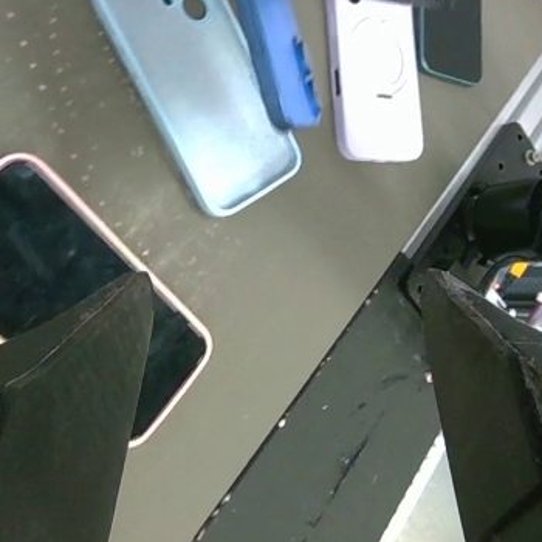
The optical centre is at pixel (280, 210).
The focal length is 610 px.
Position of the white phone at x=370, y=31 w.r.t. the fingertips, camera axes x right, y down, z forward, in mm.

(64, -147, 283)

